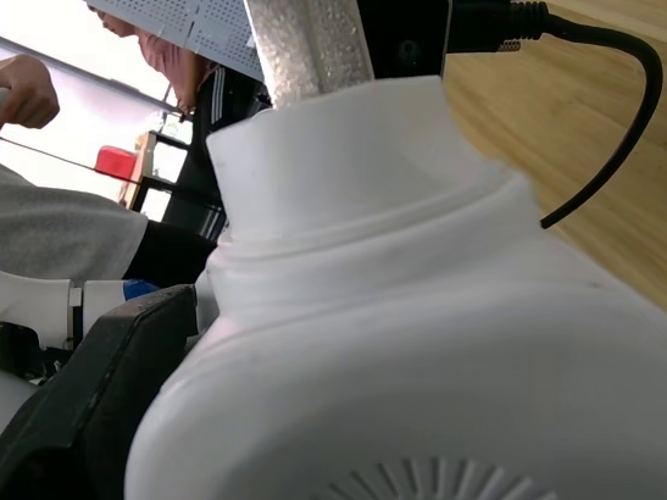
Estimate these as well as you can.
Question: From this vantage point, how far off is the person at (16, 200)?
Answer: Approximately 70.3cm

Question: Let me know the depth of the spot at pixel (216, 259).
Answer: Approximately 6.4cm

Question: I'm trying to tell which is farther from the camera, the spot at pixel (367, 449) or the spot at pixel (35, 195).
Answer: The spot at pixel (35, 195)

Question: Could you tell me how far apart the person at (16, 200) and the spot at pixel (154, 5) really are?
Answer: Approximately 85.8cm

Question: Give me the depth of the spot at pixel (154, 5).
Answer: Approximately 130.6cm

